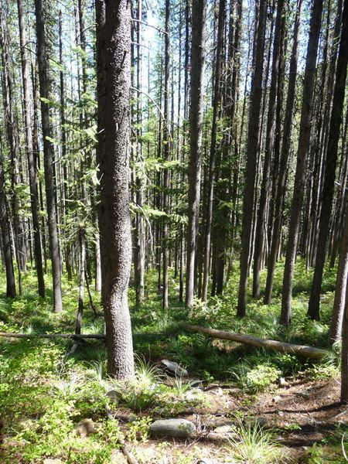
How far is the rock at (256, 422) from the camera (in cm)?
411.7
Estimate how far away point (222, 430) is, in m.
3.975
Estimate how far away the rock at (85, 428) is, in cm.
374.4
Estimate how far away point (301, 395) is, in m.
5.082
